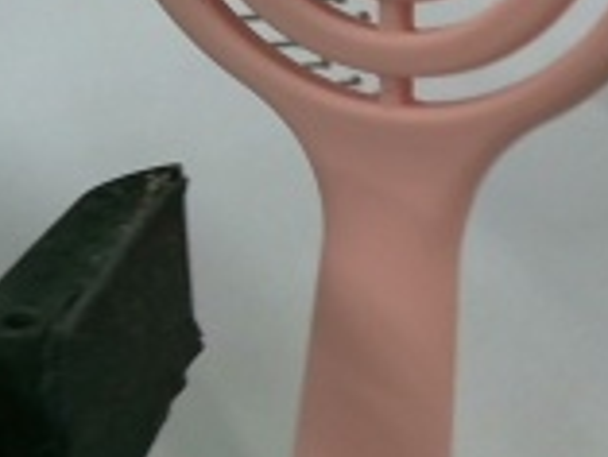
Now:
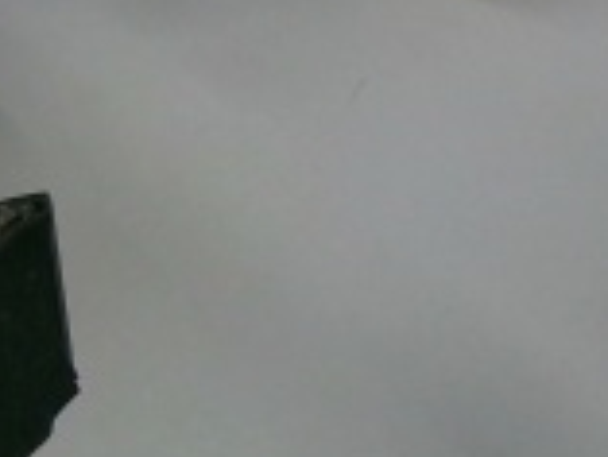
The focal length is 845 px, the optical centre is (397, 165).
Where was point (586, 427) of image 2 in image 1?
out of view
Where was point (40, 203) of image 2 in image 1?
on the gripper
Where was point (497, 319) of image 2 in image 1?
out of view
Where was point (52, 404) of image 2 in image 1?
on the gripper
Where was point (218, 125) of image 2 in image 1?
[579, 400]
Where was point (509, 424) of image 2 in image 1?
out of view
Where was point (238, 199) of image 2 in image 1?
out of view
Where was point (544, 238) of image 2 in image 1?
out of view
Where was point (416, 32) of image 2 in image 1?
out of view
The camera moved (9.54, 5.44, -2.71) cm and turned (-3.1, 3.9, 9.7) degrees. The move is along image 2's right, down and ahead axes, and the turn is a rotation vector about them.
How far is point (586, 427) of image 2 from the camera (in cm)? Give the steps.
Match in image 1: out of view, so can't triangulate
Depth ≈ 17.2 cm
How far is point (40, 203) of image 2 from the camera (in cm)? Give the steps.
Match in image 1: it moves with the camera, so can't triangulate
Depth ≈ 8.6 cm
